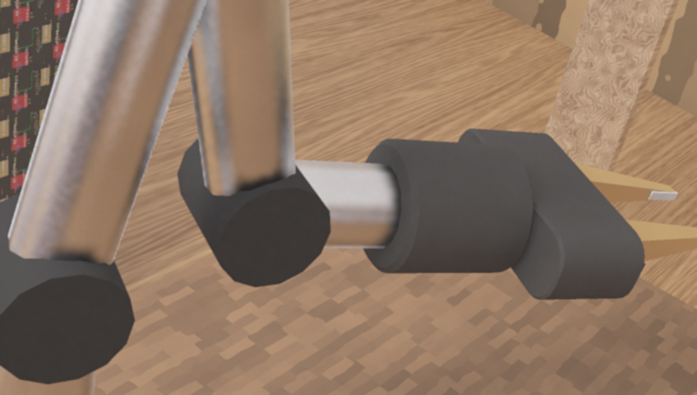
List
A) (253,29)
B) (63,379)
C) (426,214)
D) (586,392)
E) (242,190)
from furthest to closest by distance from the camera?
1. (586,392)
2. (426,214)
3. (242,190)
4. (63,379)
5. (253,29)

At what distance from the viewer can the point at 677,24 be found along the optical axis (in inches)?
125.52

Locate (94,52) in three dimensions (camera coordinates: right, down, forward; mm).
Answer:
(-91, -52, 352)

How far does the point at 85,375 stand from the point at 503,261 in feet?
0.708

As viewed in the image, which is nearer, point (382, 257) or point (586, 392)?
point (382, 257)

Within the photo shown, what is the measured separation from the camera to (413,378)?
2.185ft

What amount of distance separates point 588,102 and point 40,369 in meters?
1.765

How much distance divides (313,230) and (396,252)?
0.050m

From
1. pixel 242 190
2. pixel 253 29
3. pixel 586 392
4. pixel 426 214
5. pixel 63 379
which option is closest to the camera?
pixel 253 29

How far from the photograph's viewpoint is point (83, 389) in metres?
0.434

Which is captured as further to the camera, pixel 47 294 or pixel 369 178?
pixel 369 178

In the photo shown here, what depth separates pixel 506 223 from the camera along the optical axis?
0.497 meters

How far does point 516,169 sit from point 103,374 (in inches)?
11.42

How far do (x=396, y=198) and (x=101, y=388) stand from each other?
240mm

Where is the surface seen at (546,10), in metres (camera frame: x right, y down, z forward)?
(0.719, -0.677, 3.566)

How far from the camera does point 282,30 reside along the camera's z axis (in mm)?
392

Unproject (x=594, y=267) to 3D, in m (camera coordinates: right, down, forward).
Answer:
(0.123, 0.035, 0.494)

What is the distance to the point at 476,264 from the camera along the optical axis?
1.664 ft

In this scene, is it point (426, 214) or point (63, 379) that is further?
point (426, 214)

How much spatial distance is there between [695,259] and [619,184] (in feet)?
6.535

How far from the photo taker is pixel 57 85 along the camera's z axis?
0.368 meters

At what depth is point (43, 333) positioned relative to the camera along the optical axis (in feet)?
1.281

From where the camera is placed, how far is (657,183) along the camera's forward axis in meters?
0.605
